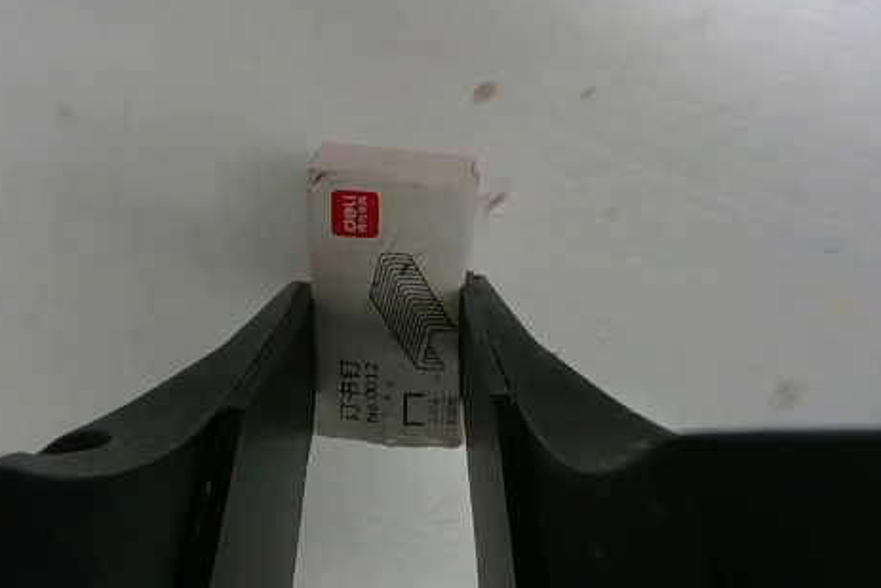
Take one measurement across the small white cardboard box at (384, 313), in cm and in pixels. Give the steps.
Physical size ≈ 5.7 cm
Endpoints: (377, 442), (395, 151)
Size in pixels = √((395 - 377)² + (442 - 151)²) = 292 px
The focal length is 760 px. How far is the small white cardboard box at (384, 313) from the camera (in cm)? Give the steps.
Depth = focal length · physical size / size in pixels = 760 · 5.7 / 292 = 14.8 cm
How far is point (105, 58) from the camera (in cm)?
19.5
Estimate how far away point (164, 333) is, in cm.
20.6
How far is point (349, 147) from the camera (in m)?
0.147
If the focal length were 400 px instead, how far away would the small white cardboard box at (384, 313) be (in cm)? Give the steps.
Depth = focal length · physical size / size in pixels = 400 · 5.7 / 292 = 7.8 cm
